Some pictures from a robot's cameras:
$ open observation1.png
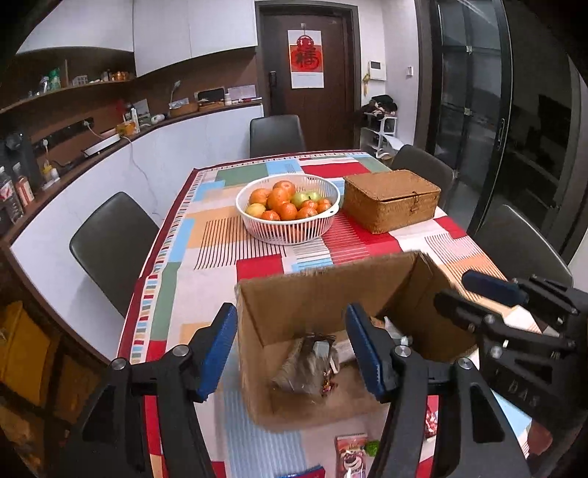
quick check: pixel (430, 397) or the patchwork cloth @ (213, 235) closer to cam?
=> pixel (430, 397)
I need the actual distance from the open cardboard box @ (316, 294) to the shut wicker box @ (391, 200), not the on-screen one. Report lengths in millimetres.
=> Somewhere around 340 millimeters.
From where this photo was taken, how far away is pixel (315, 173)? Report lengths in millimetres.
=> 835 millimeters or so.
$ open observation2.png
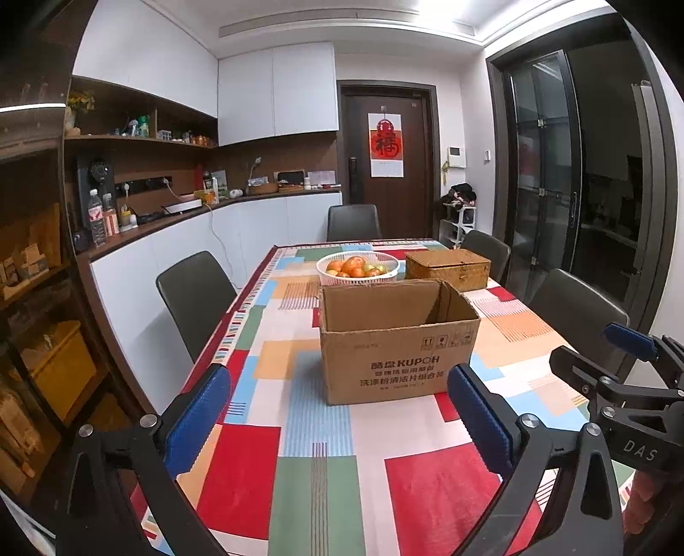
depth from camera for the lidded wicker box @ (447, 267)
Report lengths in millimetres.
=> I'd estimate 707 millimeters.
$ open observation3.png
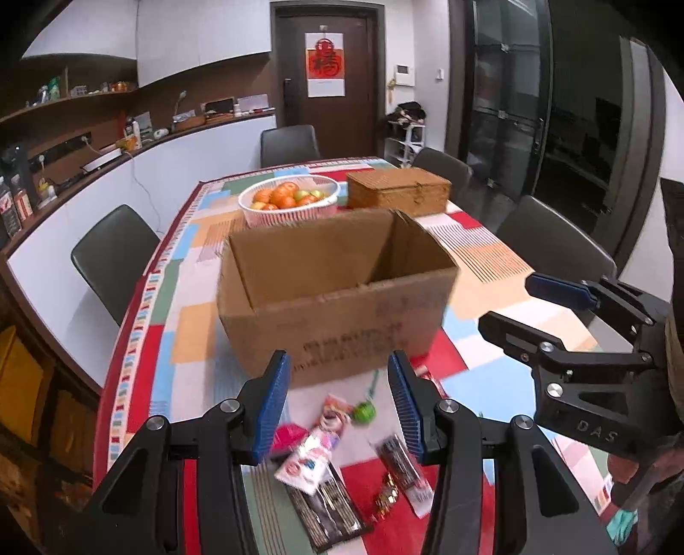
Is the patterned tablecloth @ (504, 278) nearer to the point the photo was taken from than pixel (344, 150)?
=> Yes
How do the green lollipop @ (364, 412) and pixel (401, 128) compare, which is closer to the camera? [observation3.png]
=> I'd say the green lollipop @ (364, 412).
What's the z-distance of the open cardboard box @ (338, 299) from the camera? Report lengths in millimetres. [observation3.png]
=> I'd estimate 217 millimeters.
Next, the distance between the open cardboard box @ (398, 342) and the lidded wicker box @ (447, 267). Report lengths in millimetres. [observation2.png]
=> About 452 millimeters apart.
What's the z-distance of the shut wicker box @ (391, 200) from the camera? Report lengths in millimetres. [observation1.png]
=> 475 millimeters from the camera.
